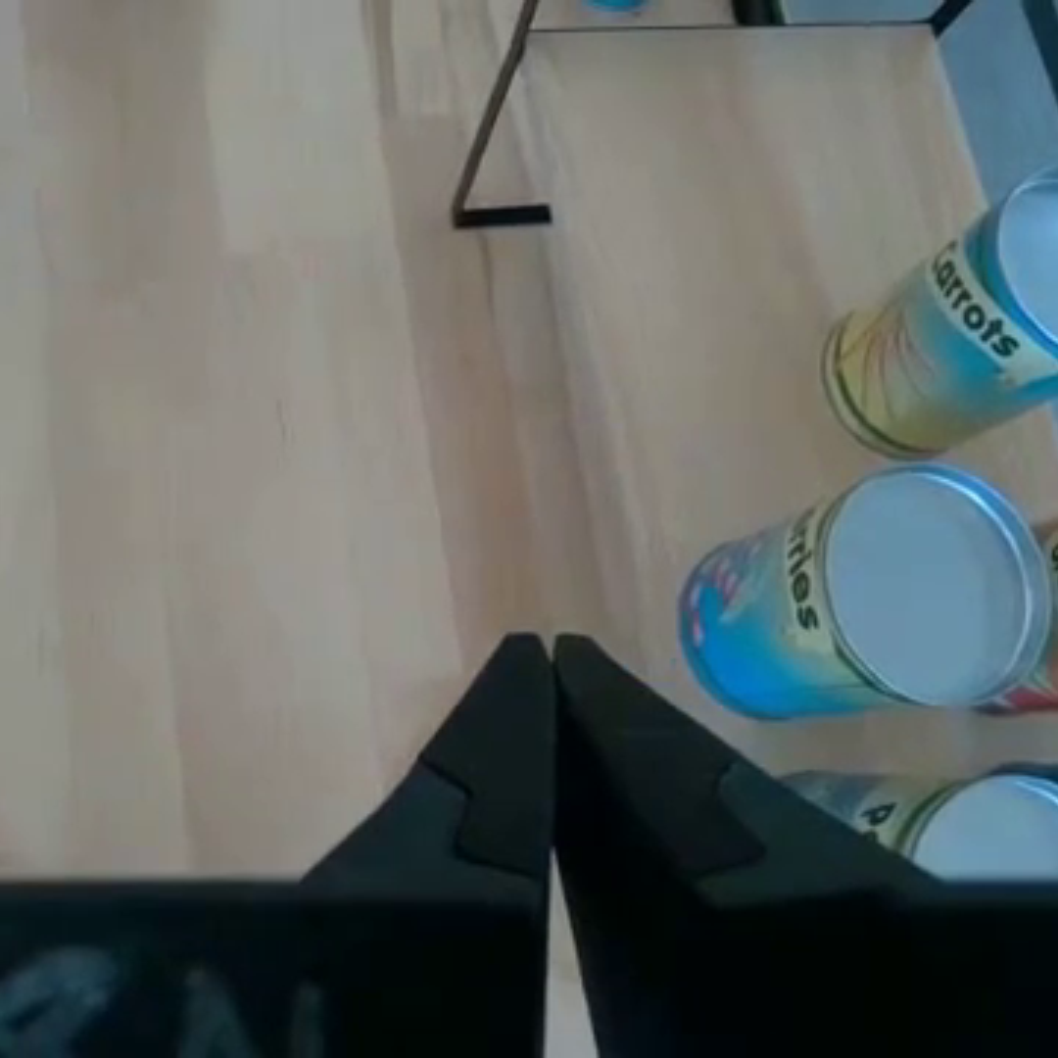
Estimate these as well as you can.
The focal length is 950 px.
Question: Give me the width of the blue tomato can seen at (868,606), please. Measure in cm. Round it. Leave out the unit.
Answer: 6

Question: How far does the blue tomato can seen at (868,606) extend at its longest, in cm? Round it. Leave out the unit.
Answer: 11

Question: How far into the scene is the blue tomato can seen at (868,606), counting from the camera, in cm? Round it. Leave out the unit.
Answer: 26

